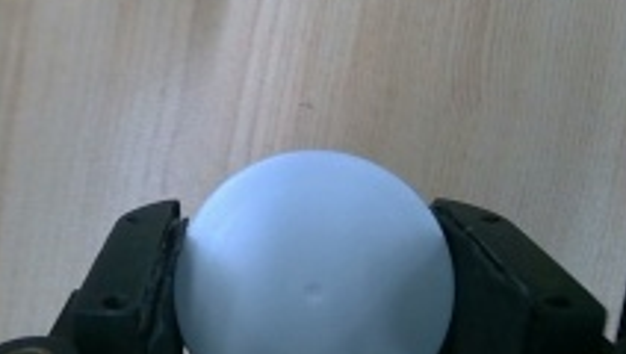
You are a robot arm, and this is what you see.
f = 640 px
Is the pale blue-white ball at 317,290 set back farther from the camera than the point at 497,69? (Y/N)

N

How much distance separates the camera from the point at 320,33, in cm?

Maybe 18.6 centimetres.

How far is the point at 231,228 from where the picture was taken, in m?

0.086 metres.

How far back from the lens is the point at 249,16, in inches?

Approximately 7.3 inches.

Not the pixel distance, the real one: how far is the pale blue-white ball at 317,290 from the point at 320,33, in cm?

My estimate is 11.7 centimetres.

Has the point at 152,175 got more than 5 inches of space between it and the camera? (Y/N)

Y

